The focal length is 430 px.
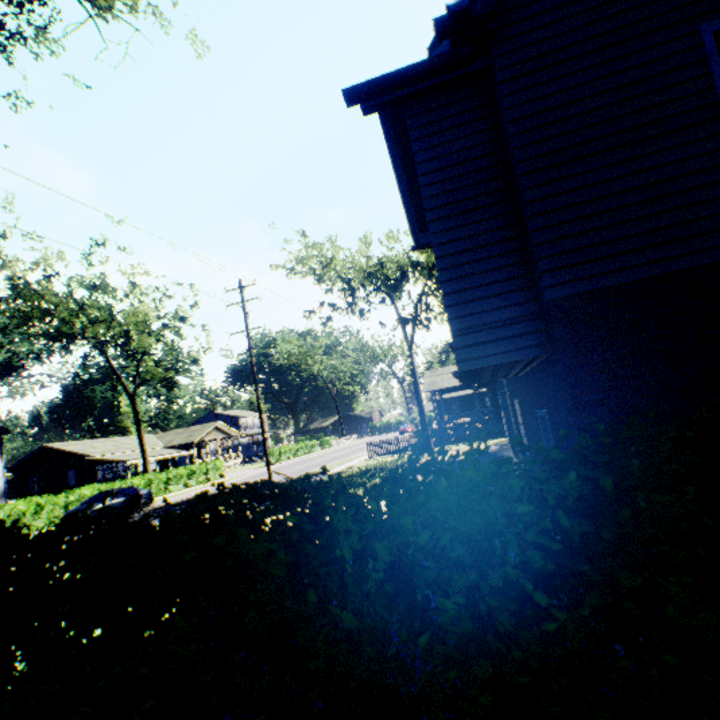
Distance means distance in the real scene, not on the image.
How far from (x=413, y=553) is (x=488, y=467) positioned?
0.60m

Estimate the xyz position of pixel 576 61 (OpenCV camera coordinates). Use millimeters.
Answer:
(2463, -3373, 4926)

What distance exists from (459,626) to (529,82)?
18.6 ft

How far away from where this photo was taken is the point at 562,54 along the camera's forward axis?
498 cm

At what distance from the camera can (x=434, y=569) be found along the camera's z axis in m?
1.51

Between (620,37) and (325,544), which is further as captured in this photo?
(620,37)

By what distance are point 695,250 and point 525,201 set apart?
1.81 meters

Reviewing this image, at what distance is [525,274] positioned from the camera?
5355mm

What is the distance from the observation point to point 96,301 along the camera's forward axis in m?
35.7

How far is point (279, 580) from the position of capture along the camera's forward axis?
165 centimetres

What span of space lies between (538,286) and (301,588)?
4.56m

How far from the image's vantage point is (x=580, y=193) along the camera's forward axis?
15.6 feet

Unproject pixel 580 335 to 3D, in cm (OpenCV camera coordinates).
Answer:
(241, -26, 461)

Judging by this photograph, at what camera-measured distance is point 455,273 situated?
5.60 metres

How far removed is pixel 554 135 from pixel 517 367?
313 centimetres

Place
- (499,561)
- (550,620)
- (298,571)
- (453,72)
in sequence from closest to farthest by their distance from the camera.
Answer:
(550,620), (499,561), (298,571), (453,72)

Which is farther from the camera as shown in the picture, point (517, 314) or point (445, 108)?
point (445, 108)

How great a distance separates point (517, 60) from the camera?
512 centimetres

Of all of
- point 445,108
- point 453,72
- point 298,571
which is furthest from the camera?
point 445,108

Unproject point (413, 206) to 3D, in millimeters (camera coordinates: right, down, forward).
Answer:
(1236, -3460, 9922)

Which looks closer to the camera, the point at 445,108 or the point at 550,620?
the point at 550,620

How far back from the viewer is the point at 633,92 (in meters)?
4.72

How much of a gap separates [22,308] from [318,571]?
45834 millimetres
